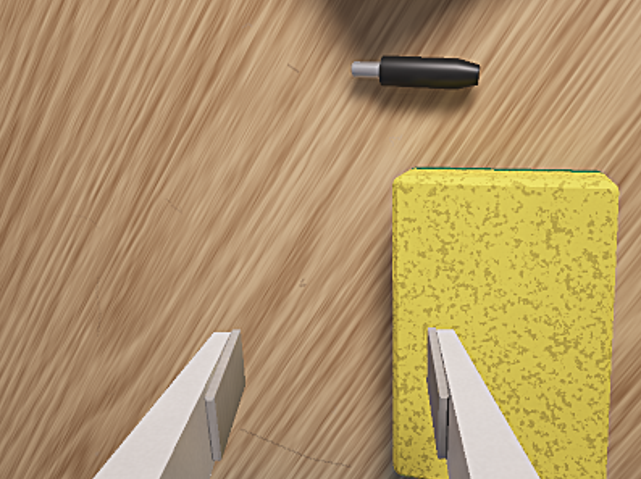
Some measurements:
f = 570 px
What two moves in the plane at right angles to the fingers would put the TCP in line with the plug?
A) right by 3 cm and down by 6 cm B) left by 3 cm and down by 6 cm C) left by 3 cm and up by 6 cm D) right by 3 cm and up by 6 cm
D)
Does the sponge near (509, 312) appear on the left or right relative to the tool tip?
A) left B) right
B)
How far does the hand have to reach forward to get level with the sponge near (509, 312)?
3 cm
